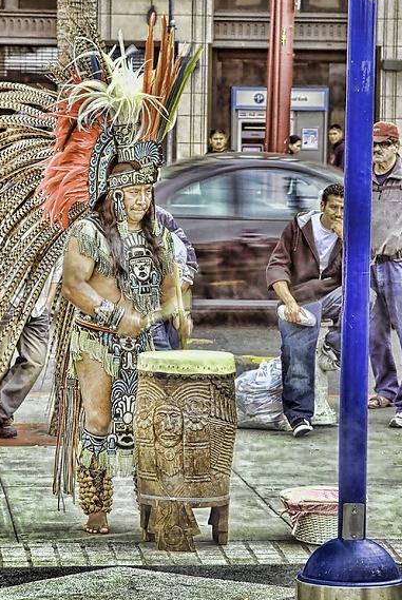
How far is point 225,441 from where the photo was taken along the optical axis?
790cm

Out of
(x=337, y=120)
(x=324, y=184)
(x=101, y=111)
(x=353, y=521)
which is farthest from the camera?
(x=337, y=120)

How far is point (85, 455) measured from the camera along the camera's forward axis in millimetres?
8186

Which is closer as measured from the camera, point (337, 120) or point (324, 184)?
point (324, 184)

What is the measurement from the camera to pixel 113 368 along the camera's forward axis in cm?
821

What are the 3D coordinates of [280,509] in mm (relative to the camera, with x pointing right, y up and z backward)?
(406, -1079, -8817)

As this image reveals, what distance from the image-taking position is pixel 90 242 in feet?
26.9

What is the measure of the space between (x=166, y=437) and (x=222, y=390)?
35 cm

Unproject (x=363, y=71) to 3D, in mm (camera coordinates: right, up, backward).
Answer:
(639, 900, -6718)

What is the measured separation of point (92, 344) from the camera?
26.9ft

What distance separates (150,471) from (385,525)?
1.38 meters

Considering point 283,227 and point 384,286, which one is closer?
point 384,286

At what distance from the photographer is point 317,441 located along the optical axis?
35.9ft

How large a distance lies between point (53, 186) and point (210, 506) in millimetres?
1885

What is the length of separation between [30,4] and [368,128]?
2176 centimetres

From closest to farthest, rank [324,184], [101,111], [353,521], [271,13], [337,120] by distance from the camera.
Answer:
[353,521], [101,111], [324,184], [271,13], [337,120]

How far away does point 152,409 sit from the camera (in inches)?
309

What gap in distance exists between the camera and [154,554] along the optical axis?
7839mm

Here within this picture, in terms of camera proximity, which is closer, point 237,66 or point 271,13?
point 271,13

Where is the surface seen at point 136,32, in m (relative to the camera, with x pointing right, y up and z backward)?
(-1.06, 4.42, -28.05)

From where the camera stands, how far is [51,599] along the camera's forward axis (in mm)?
7007

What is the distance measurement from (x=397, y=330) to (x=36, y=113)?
4.09 m

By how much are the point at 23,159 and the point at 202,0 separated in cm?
1955
